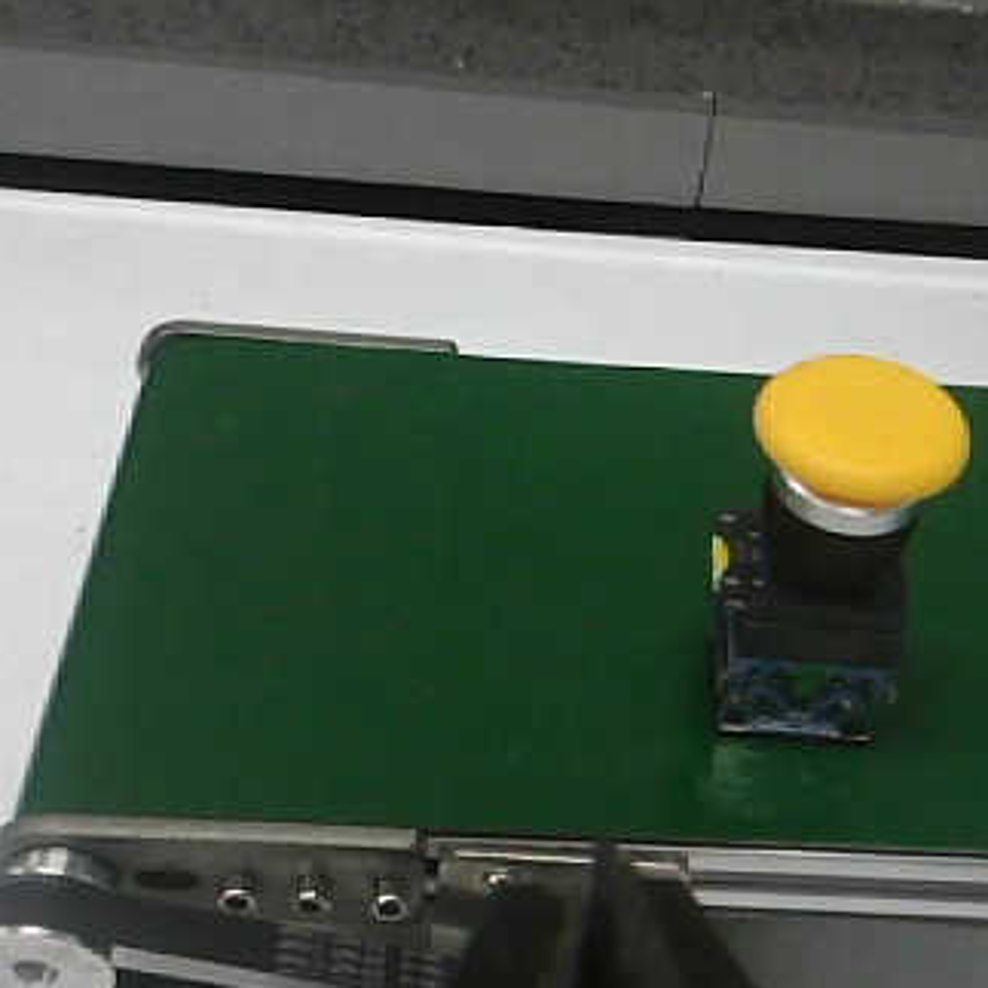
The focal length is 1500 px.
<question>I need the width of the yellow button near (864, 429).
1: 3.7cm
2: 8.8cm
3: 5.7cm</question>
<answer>1</answer>
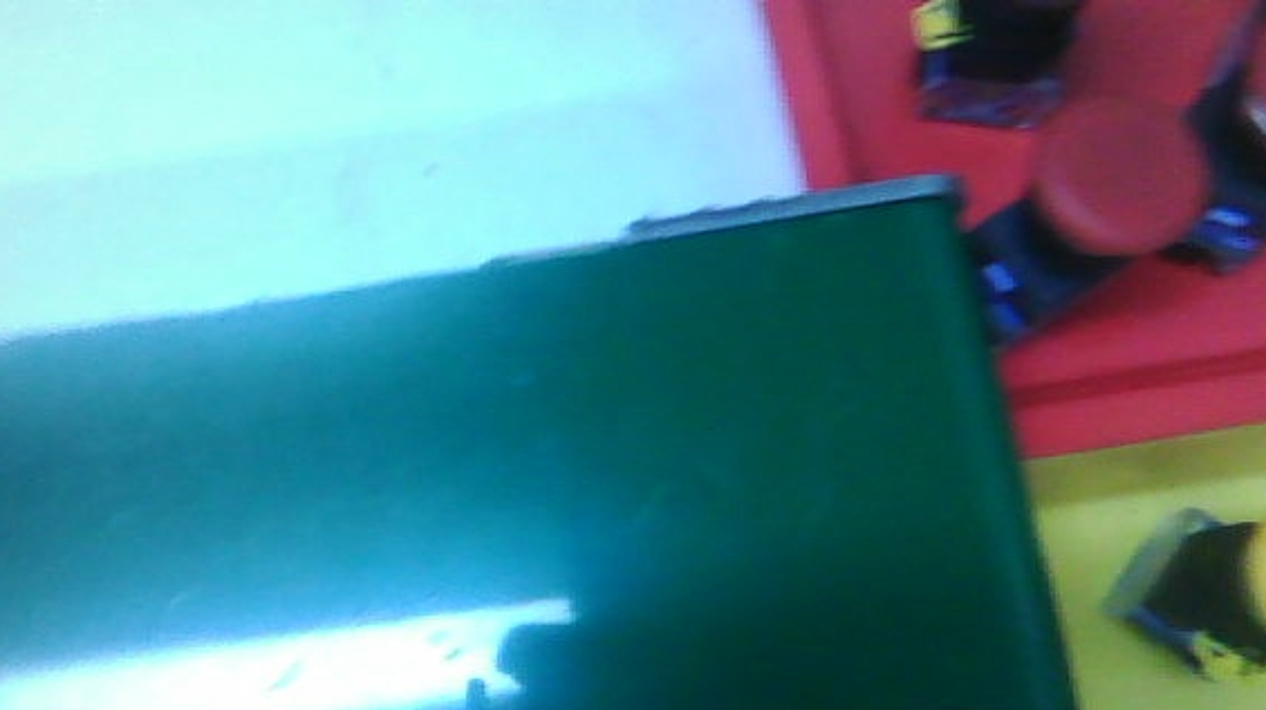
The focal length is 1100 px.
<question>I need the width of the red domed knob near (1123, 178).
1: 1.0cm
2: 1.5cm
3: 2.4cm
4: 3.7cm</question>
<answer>4</answer>
